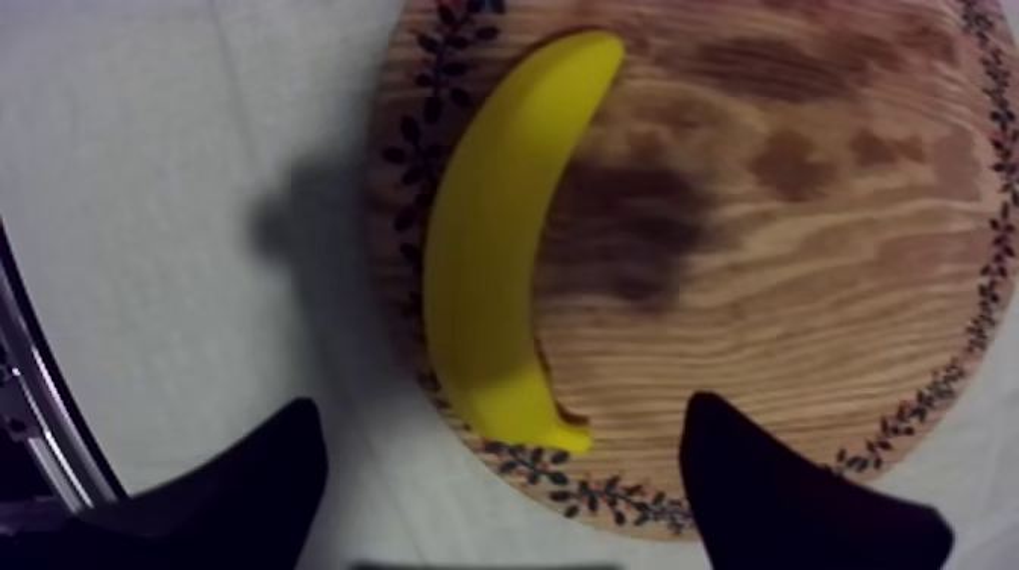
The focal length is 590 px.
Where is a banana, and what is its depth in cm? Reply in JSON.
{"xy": [528, 125], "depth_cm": 16.3}
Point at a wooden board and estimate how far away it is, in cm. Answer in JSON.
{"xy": [777, 264], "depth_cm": 21.8}
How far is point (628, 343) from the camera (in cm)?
22.2
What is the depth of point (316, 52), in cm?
18.0
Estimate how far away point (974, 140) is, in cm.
20.5
